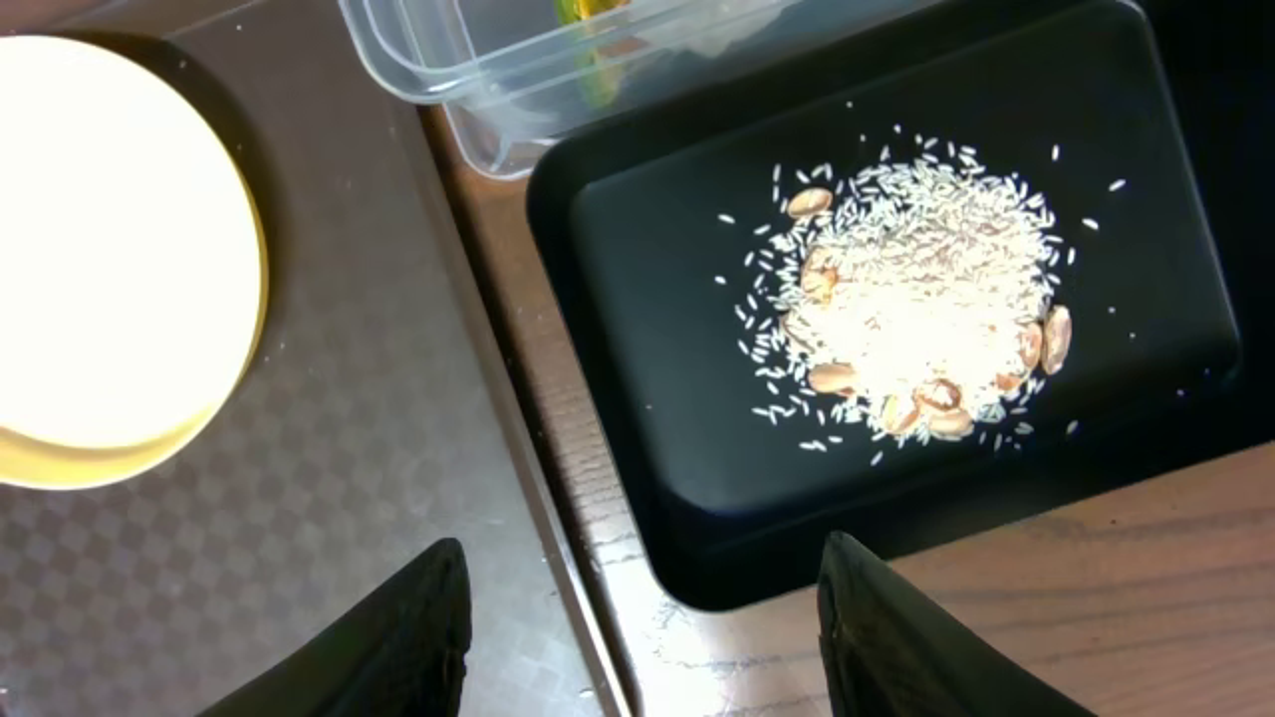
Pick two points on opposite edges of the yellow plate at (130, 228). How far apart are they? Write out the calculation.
Real size ≈ 17.3 cm
Edges: (133, 62), (133, 475)
Size in pixels = 475 − 62 = 413 px
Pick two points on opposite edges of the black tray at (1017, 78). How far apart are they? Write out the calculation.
Real size ≈ 26.1 cm
Edges: (595, 395), (1195, 190)
Size in pixels = √((1195 − 595)² + (395 − 190)²) = 634 px
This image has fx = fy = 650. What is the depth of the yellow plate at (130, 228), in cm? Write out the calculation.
Depth = focal length × real size ÷ size in pixels = 650 × 17.3 ÷ 413 = 27.2 cm
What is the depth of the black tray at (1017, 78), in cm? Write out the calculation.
Depth = focal length × real size ÷ size in pixels = 650 × 26.1 ÷ 634 = 26.8 cm
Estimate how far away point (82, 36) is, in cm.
27.8
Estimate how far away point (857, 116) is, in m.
0.266
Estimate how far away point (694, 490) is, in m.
0.282
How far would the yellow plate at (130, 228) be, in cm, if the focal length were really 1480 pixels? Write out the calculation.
Depth = focal length × real size ÷ size in pixels = 1480 × 17.3 ÷ 413 = 62.0 cm
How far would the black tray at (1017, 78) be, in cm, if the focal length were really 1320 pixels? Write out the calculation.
Depth = focal length × real size ÷ size in pixels = 1320 × 26.1 ÷ 634 = 54.3 cm
